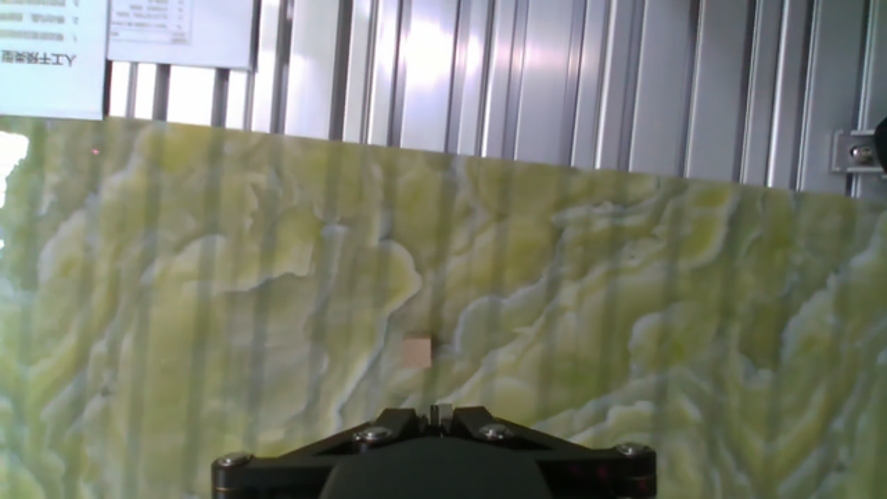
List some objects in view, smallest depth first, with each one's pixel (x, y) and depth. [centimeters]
white paper sheet: [53, 53], 42.7 cm
white paper sheet: [214, 33], 43.0 cm

